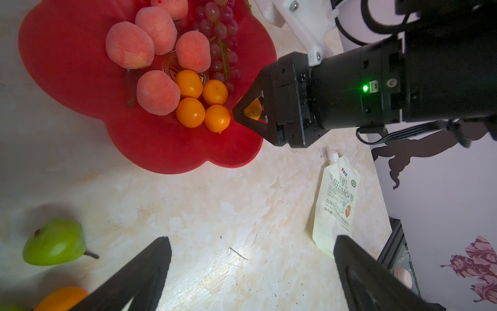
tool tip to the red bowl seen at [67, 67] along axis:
0.087 m.
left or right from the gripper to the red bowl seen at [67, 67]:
Left.
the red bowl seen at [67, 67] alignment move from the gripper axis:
Left by 0.141 m, up by 0.080 m.
